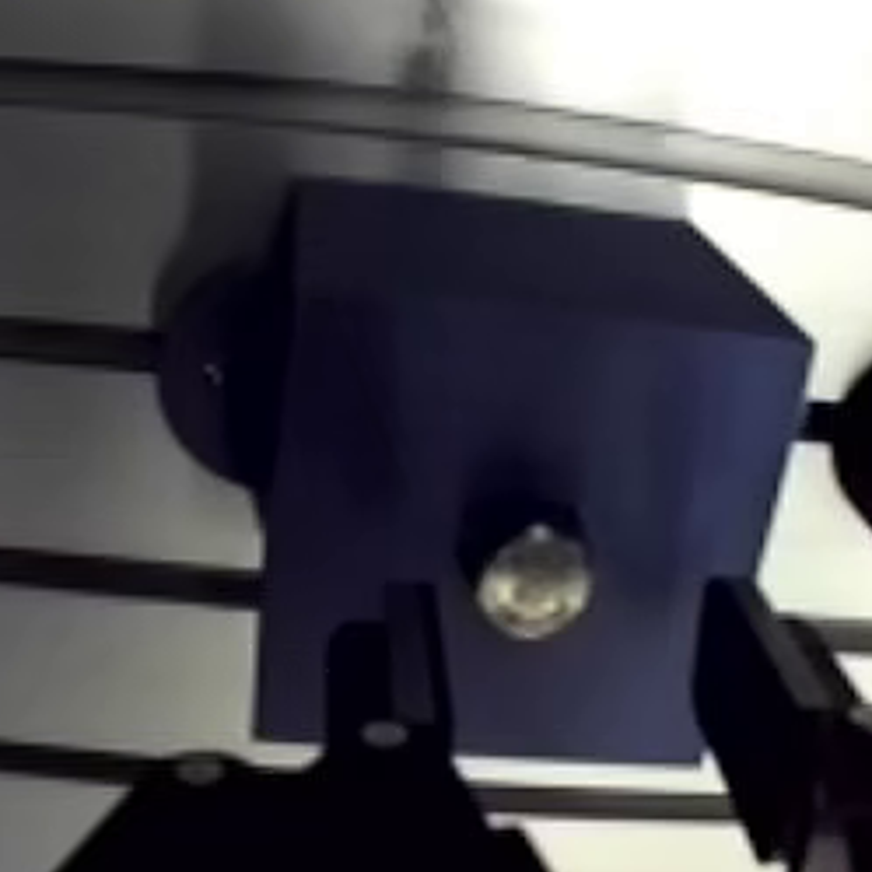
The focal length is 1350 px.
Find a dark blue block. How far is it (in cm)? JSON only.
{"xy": [544, 362], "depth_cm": 18.1}
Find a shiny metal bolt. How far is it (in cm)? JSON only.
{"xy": [537, 576], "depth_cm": 18.6}
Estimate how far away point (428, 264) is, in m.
0.192
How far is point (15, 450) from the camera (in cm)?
26.3
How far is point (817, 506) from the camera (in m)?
0.271
